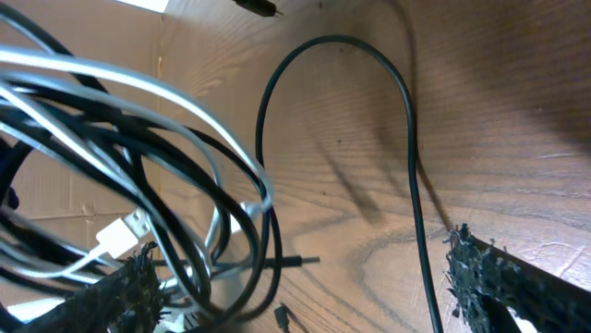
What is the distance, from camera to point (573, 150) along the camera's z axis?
0.13 meters

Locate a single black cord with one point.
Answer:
[413,185]

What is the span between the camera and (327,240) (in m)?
0.26

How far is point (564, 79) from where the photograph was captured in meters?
0.13

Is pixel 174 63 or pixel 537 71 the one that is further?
pixel 174 63

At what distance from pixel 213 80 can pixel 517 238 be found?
47.0 cm

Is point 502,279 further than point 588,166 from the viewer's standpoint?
No

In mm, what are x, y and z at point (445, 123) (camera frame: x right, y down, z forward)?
(89, -24, 174)

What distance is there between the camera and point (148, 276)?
0.304 ft

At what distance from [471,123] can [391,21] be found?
92mm

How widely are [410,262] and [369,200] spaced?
0.05 m

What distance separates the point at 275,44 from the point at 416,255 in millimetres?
261

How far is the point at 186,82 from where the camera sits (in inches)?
25.70

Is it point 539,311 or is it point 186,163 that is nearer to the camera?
point 539,311

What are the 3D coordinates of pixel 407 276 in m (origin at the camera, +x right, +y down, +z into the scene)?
(0.075, 0.072, 0.195)

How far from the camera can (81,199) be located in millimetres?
793

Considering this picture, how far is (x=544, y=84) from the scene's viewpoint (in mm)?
135

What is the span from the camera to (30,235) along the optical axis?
0.15m
